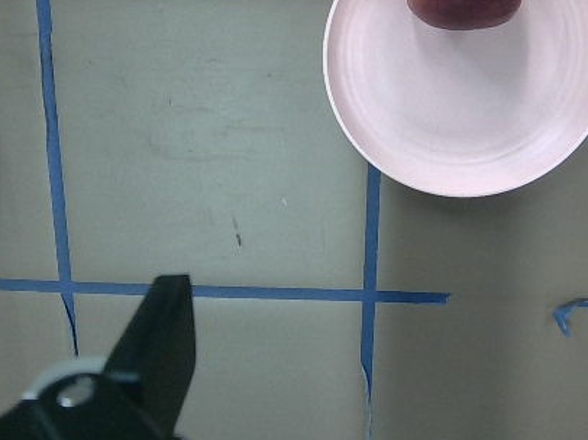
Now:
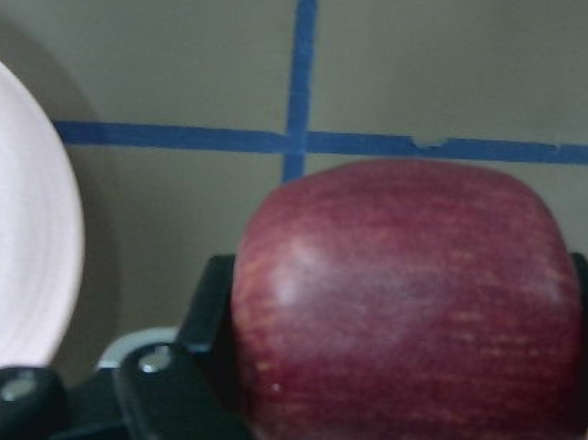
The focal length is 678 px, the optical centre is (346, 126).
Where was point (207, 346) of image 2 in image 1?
on the gripper
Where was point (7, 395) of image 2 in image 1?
on the gripper
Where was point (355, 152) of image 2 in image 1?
out of view
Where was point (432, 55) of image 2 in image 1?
out of view
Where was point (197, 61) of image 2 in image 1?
out of view
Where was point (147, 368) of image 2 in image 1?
on the gripper
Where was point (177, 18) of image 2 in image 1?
out of view
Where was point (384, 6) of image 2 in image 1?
out of view
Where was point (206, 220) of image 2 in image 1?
out of view
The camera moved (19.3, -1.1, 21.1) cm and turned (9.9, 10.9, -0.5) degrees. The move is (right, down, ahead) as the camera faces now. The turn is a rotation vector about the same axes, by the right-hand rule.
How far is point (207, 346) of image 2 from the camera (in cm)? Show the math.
In image 1: it moves with the camera, so can't triangulate
Depth ≈ 11.7 cm
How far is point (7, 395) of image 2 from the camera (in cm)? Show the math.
In image 1: it moves with the camera, so can't triangulate
Depth ≈ 10.1 cm
